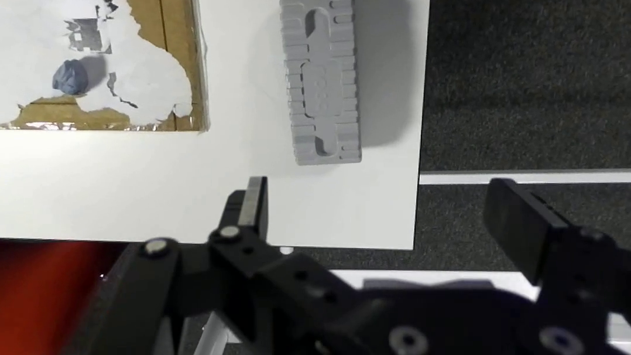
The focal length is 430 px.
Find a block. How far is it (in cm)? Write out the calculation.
Pixel: (318, 8)
Endpoints: (286, 78), (356, 74)
Size in the image = √((356 − 286)² + (78 − 74)²) = 70 px
Actual size ≈ 4.9 cm
Distance from the camera = focal length × actual size / size in the image = 430 × 4.9 / 70 = 30.1 cm
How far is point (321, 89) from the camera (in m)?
0.301
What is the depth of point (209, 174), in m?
0.395
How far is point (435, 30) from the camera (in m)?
1.044
